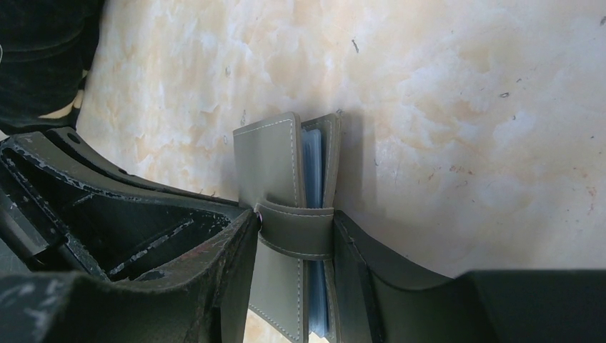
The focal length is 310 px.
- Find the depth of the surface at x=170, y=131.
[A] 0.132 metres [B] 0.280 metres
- B
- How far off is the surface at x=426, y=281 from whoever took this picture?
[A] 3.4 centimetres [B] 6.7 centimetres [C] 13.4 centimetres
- B
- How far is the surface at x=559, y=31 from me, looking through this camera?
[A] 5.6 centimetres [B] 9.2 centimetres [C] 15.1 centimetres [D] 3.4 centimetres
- B
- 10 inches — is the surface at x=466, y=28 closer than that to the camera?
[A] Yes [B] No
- A
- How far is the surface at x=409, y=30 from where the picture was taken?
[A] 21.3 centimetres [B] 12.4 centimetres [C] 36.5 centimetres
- B
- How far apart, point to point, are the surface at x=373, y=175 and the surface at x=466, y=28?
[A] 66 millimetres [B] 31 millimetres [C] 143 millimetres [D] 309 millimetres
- A
